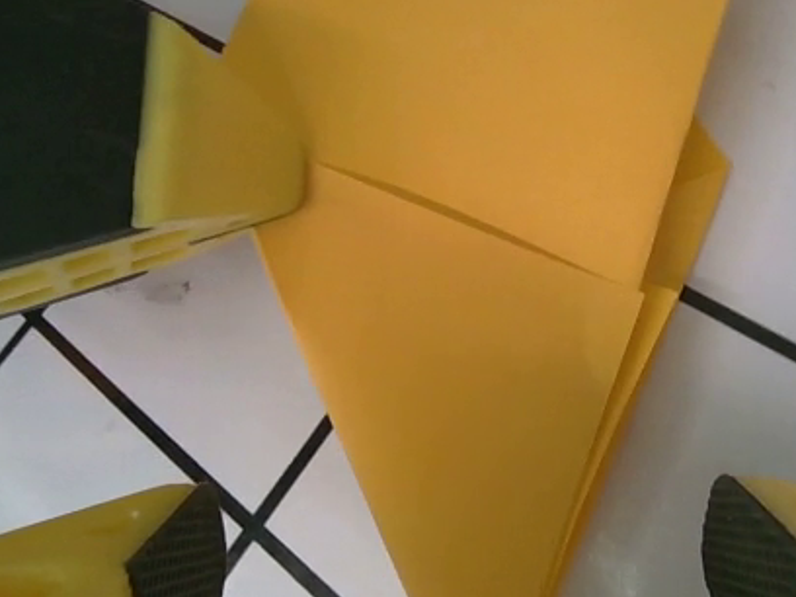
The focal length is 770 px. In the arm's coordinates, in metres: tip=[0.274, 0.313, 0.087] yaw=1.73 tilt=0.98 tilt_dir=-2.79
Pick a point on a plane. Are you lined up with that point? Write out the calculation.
Plane: pixel (488, 250)
Spot straight below the gripper: (540, 559)
Error right in the picture: about -0.003 m
Error up in the picture: about 0.054 m
Picture right, in the arm's axes = (cos(yaw), sin(yaw)) = (cos(1.73), sin(1.73)) = (-0.159, 0.987)
Picture up, in the arm's axes = (-sin(yaw), cos(yaw)) = (-0.987, -0.159)
Move = error right * picture right + error up * picture up = -0.003 * (-0.159, 0.987) + 0.054 * (-0.987, -0.159) = (-0.053, -0.012) m
Goal = tip + move = (0.274, 0.313) + (-0.053, -0.012) = (0.221, 0.301) m
Distance to move = sqrt((-0.053)^2 + (-0.012)^2) = 0.054 m
Lined up (within 0.02 m)? 0.054 >= 0.02, so no
